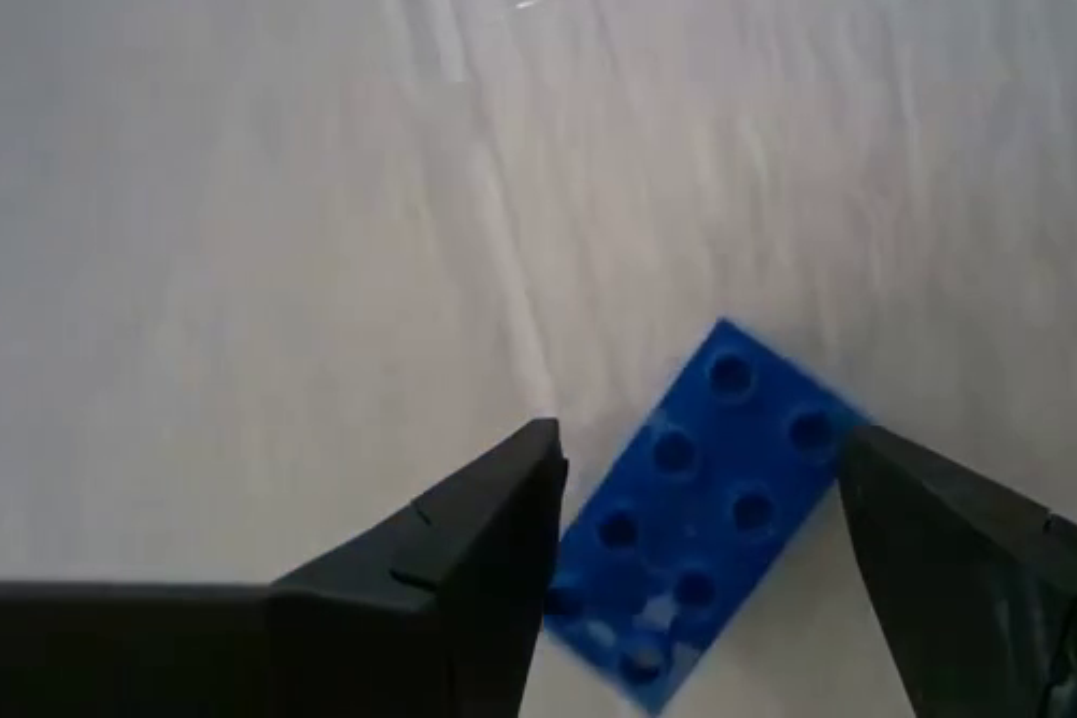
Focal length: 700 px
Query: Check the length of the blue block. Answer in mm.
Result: ~56 millimeters
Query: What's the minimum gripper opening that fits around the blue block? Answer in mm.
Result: ~28 millimeters
